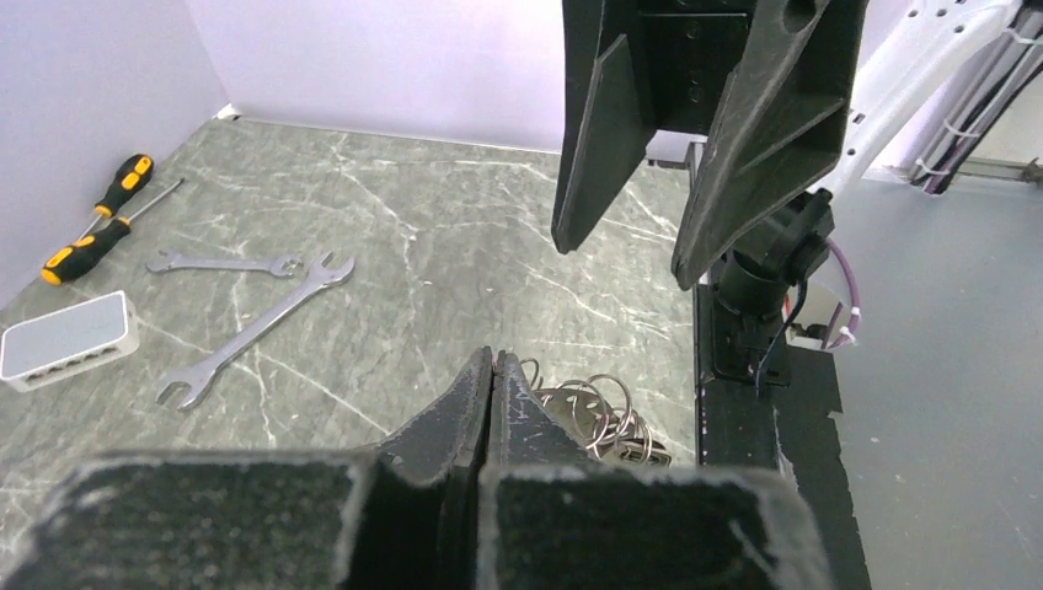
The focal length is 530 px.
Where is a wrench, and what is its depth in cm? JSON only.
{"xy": [193, 377], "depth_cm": 48.4}
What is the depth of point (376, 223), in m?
0.632
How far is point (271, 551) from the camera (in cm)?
3.1
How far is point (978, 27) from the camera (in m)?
0.371
